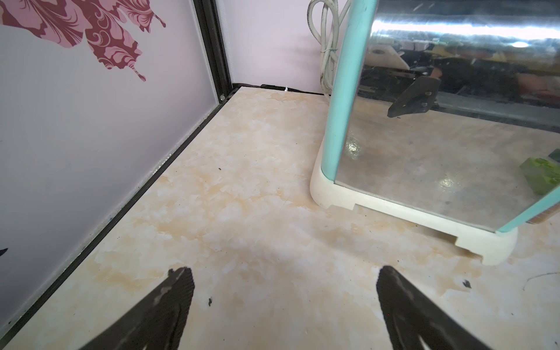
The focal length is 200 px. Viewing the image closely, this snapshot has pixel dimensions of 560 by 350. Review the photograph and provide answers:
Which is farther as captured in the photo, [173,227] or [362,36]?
[173,227]

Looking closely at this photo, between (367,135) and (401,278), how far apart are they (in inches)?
3.82

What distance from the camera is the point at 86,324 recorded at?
14.9 cm

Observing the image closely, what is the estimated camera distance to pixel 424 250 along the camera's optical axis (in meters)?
0.188

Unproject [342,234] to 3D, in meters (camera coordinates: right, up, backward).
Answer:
(0.062, -0.064, -0.199)

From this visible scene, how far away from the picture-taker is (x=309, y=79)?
0.418 m

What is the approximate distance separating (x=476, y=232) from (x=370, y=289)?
0.095 metres

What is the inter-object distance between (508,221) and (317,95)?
326 mm

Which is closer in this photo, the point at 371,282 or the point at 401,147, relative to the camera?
the point at 401,147

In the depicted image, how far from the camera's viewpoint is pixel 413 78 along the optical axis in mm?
120

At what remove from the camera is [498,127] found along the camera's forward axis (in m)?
0.117

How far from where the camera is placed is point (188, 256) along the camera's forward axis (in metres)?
0.184

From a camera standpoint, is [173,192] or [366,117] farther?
[173,192]

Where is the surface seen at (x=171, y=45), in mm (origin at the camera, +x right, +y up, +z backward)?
(-192, 200, -339)

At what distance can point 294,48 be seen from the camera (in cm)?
39.1

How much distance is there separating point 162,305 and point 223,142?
0.812 feet

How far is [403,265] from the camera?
179mm
